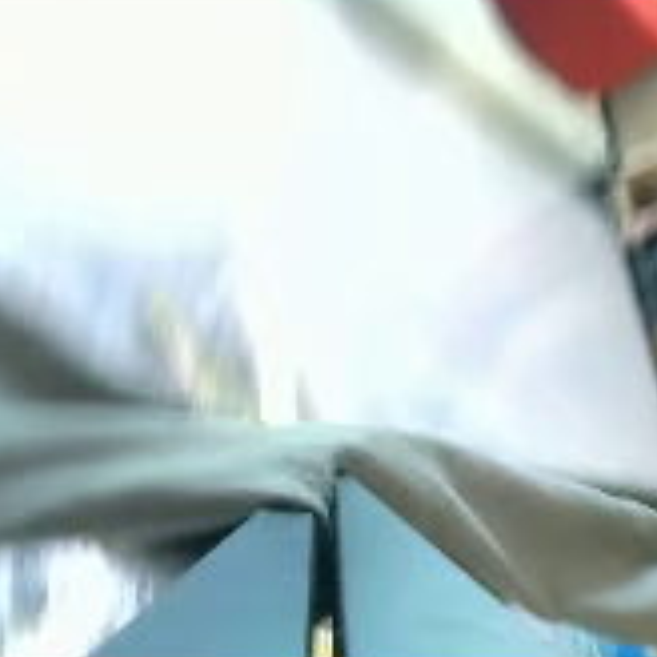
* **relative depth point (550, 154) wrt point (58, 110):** 56 cm
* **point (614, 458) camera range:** 106 cm
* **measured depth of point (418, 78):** 109 cm
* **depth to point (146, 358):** 68 cm
